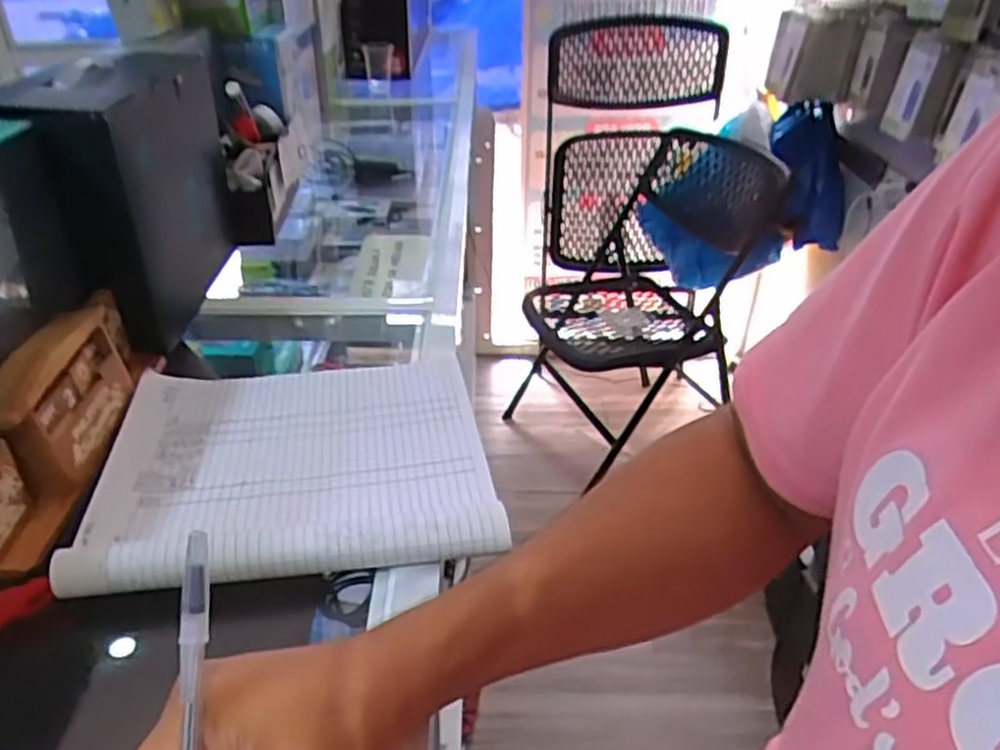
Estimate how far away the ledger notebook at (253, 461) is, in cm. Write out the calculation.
Opposite edges: (50, 560), (507, 514)
True size ≈ 30.7 cm
Size in pixels = √((507 − 50)² + (560 − 514)²) = 459 px
Focal length ≈ 740 px
Depth = focal length × true size ÷ size in pixels = 740 × 30.7 ÷ 459 = 49.5 cm
